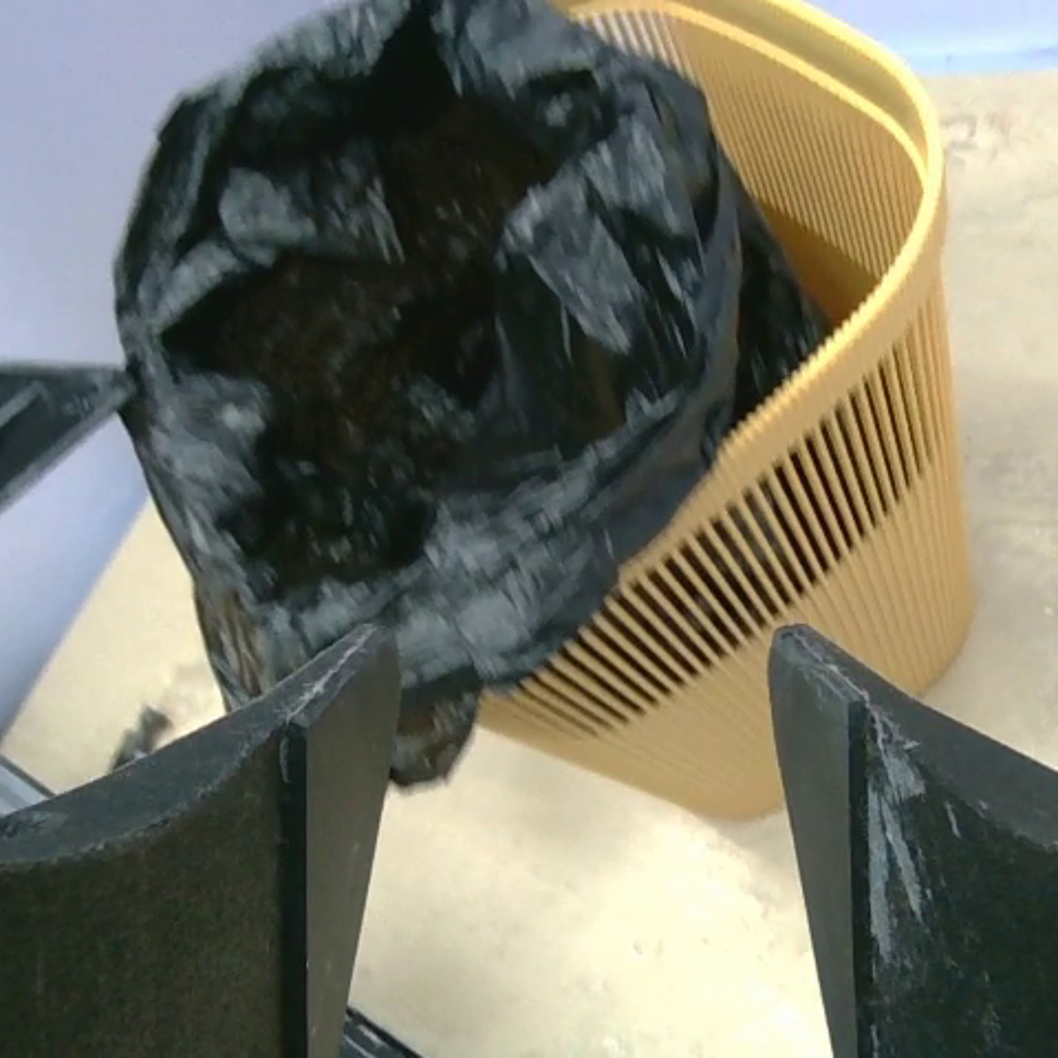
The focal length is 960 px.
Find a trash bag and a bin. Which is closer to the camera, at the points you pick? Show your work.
Trash bag: pixel (468, 314), depth ≈ 41.8 cm
Bin: pixel (812, 538), depth ≈ 28.4 cm
Comparison: 28.4 < 41.8
Answer: bin
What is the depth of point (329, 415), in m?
0.408
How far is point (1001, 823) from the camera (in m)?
0.072
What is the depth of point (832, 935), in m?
0.114
